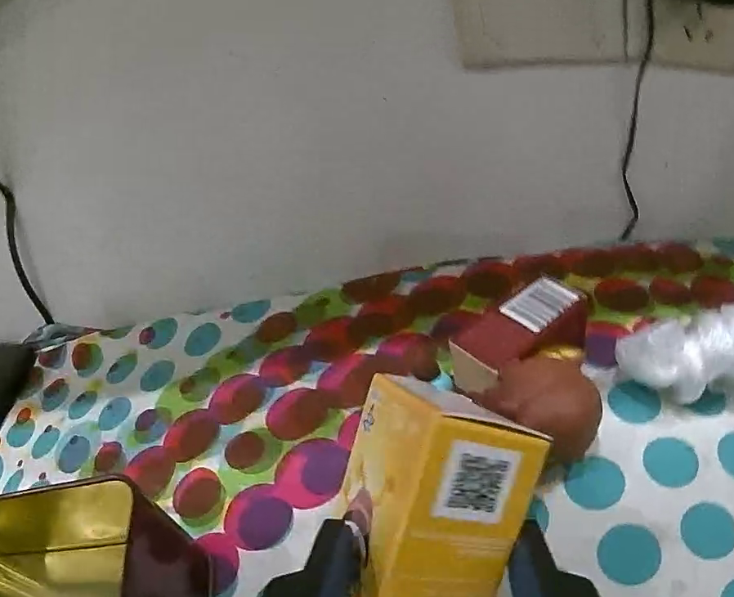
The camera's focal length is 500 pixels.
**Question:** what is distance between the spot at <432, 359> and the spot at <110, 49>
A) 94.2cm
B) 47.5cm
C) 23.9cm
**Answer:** C) 23.9cm

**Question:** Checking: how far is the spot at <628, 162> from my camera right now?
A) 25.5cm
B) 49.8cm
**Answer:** A) 25.5cm

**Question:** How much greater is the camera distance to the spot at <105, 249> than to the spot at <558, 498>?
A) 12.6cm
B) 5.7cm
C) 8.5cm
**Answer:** A) 12.6cm

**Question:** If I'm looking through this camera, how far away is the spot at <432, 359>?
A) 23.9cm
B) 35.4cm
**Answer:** A) 23.9cm

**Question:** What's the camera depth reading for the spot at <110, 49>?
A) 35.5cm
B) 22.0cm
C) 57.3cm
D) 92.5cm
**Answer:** B) 22.0cm

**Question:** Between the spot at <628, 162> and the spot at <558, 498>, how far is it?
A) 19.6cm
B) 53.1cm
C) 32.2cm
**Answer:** A) 19.6cm

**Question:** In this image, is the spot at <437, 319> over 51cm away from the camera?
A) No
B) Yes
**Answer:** A) No

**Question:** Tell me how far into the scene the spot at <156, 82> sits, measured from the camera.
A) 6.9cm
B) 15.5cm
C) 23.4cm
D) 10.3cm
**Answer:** C) 23.4cm

